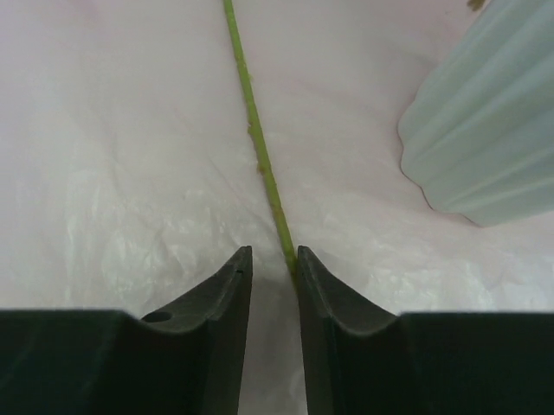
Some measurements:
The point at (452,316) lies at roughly 3.4 cm from the camera.
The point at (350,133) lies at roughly 17.0 cm from the camera.
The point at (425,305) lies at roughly 15.3 cm from the camera.
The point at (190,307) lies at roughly 8.2 cm from the camera.
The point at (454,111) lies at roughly 12.6 cm from the camera.
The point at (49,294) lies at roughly 14.5 cm from the camera.
